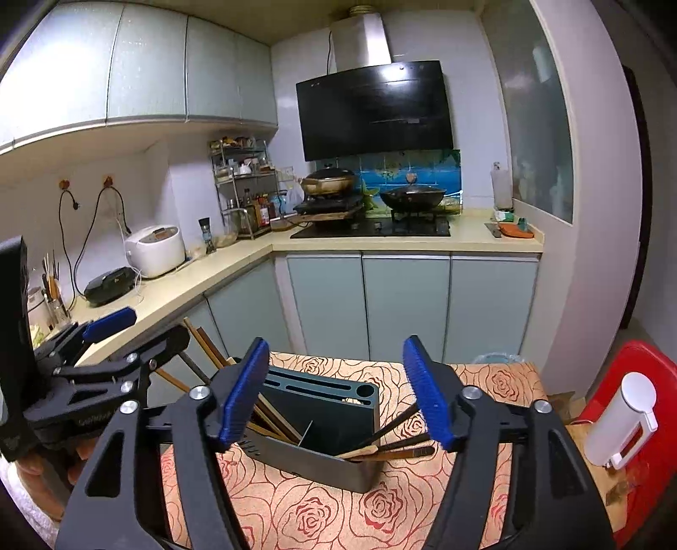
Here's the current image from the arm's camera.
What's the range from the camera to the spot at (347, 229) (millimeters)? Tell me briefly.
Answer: In camera coordinates, the spot at (347, 229) has a depth of 1263 mm.
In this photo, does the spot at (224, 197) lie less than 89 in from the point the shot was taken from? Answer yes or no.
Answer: yes
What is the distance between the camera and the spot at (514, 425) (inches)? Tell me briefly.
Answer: Looking through the camera, the spot at (514, 425) is about 2.4 in away.
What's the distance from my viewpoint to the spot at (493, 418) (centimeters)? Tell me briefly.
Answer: The z-distance from the camera to the spot at (493, 418) is 6.0 cm.
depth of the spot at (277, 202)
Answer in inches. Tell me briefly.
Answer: Measured from the camera, the spot at (277, 202) is 62.2 in away.
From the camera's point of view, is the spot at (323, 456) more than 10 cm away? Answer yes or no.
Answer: yes
